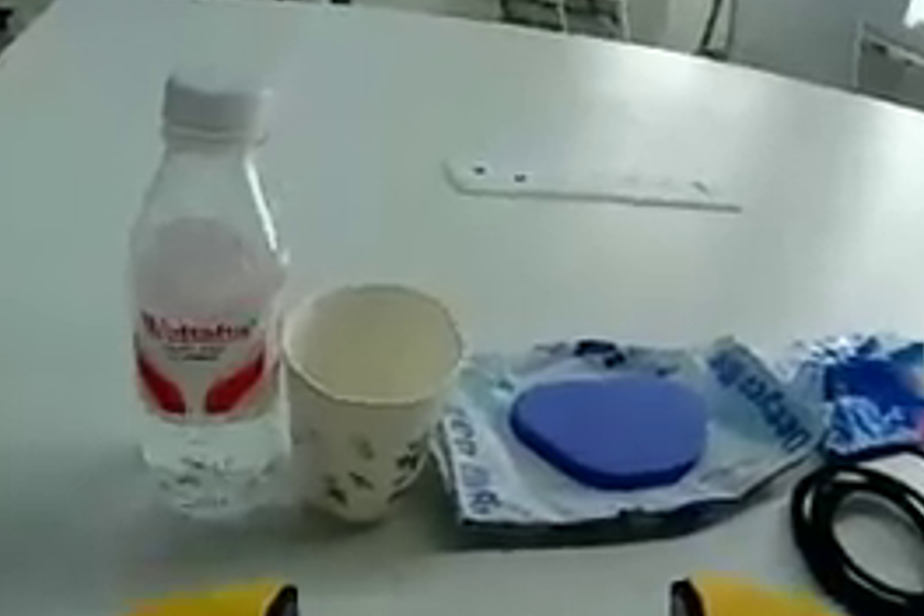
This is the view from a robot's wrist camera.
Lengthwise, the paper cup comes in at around 9.5 centimeters.
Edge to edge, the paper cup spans 5.5 centimeters.
